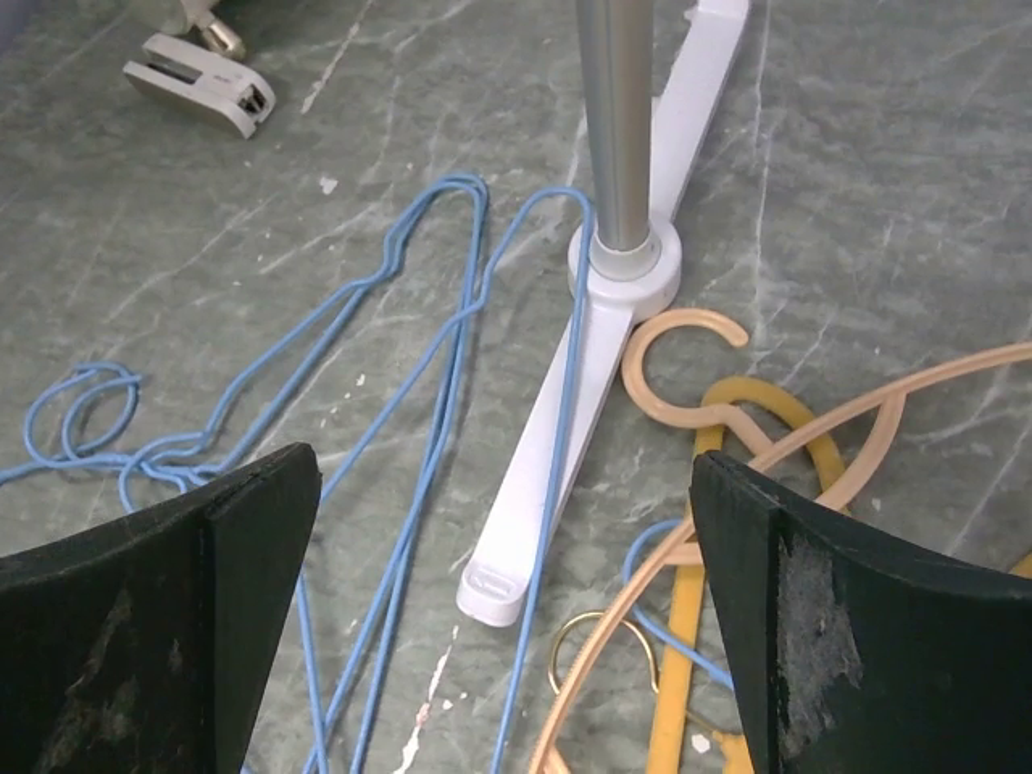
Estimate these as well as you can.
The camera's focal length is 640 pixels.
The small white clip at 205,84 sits 40.3 cm from the camera.
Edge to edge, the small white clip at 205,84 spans 4.1 cm.
